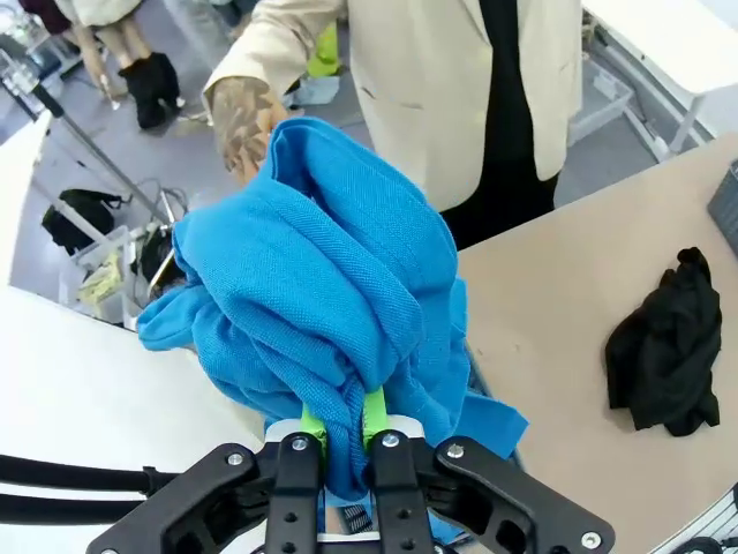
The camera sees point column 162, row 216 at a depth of 1.64 metres.
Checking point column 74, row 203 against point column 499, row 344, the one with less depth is point column 499, row 344.
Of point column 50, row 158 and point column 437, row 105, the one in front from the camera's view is point column 437, row 105.
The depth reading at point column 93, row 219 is 1.98 metres.
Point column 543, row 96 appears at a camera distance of 0.60 metres.
